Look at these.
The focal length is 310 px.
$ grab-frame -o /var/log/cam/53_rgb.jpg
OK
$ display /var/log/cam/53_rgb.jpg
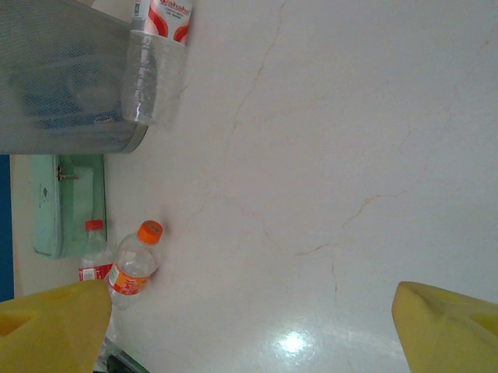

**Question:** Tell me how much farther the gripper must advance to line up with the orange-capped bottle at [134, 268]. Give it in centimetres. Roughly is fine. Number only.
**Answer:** 25

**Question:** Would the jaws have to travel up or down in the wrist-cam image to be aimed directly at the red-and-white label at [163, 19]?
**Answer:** up

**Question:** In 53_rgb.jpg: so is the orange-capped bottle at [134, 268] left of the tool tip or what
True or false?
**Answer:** true

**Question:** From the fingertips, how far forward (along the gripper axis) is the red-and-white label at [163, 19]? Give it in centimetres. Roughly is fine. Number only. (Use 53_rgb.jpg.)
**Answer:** 33

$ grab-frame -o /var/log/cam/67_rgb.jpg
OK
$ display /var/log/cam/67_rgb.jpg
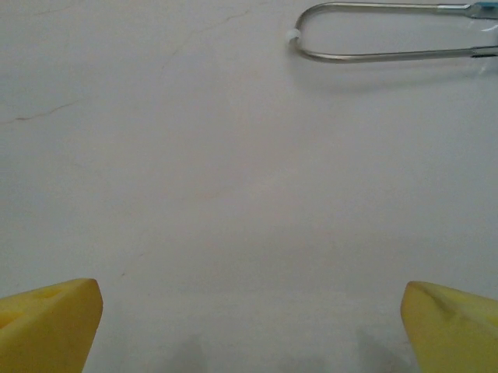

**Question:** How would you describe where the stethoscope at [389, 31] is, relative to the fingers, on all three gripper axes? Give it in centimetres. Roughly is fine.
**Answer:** 10 to the right, 7 up and 19 forward

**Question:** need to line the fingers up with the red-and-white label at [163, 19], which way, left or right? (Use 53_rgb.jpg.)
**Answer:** left

